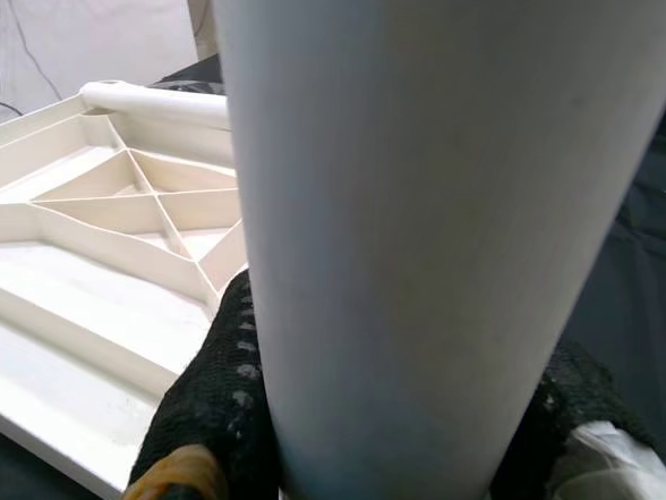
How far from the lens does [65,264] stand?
306 mm

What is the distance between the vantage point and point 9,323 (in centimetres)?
26.4

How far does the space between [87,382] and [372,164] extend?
0.238m

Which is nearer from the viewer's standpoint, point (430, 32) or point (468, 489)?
point (430, 32)

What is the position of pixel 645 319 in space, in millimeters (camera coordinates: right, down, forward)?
(188, 42, 282)

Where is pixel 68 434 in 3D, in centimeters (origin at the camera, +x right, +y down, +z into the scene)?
(-11.9, 8.3, 20.5)

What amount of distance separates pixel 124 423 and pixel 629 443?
0.705ft

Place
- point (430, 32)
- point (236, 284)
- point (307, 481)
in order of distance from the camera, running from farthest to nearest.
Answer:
point (236, 284), point (307, 481), point (430, 32)

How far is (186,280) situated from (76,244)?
97mm

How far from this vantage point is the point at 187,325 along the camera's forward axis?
264mm

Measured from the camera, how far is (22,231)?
1.060 feet

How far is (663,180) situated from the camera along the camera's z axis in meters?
0.391

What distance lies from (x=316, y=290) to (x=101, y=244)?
0.291 meters

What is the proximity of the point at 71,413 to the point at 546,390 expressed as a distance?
0.224 metres

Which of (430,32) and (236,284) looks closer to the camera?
(430,32)

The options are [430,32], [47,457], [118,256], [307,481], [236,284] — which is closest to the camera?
[430,32]

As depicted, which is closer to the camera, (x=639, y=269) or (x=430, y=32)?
(x=430, y=32)

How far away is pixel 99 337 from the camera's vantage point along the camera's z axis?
0.240m

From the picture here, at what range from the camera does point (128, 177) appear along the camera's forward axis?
0.382 metres

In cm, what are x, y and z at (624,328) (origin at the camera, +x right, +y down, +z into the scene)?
(17.3, 4.6, 27.7)

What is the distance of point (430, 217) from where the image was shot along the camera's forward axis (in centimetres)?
4.8

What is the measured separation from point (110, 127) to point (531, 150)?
0.481 meters

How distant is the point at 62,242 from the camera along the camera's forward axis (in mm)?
318
